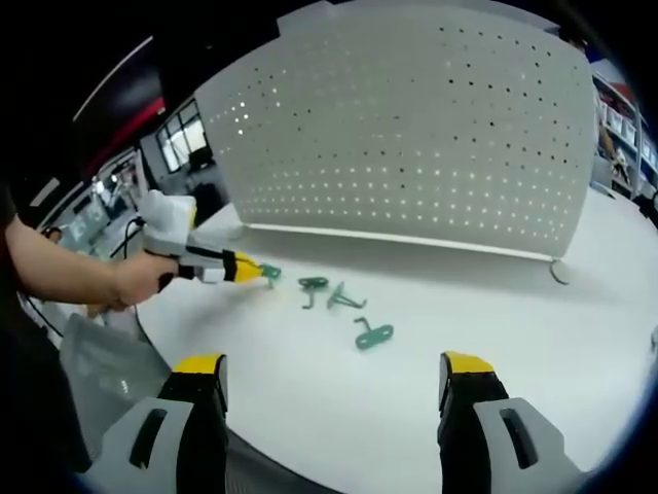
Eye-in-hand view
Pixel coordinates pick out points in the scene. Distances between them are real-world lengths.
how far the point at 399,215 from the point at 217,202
104.3 in
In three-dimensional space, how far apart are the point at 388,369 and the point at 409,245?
8.5 in
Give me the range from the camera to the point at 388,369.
8.0 in
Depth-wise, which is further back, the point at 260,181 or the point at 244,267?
the point at 260,181
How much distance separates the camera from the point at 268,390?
8.0 in
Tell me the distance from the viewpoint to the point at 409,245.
13.9 in
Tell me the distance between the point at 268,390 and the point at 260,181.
14.6 in
